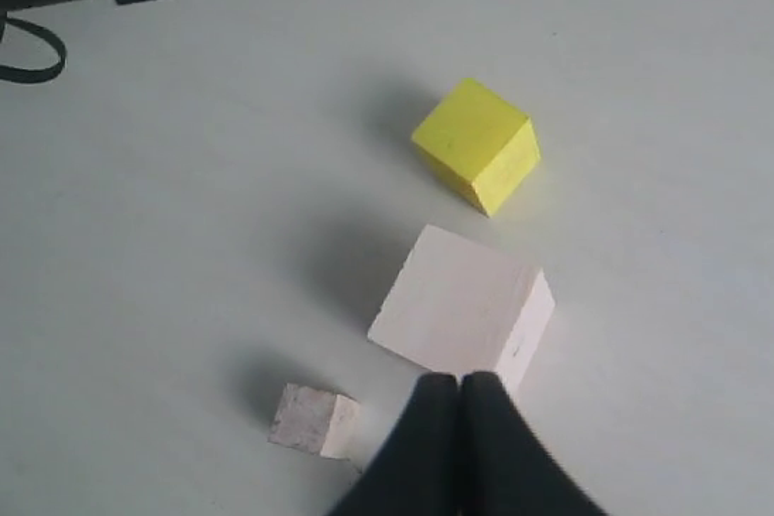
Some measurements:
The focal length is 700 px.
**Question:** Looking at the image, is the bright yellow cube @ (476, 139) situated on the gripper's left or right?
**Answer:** right

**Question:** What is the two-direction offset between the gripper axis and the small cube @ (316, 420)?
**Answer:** left by 8.5 centimeters, down by 19.8 centimeters

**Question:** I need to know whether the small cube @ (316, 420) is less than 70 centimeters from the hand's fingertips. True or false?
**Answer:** true

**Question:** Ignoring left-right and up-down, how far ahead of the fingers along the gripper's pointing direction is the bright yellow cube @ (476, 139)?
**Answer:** 36.3 centimeters

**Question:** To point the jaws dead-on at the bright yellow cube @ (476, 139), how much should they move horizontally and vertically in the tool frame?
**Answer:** right by 2.0 centimeters, down by 3.2 centimeters

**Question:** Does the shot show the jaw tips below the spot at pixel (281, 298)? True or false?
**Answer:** true

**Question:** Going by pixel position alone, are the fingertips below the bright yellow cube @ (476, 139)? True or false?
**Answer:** true

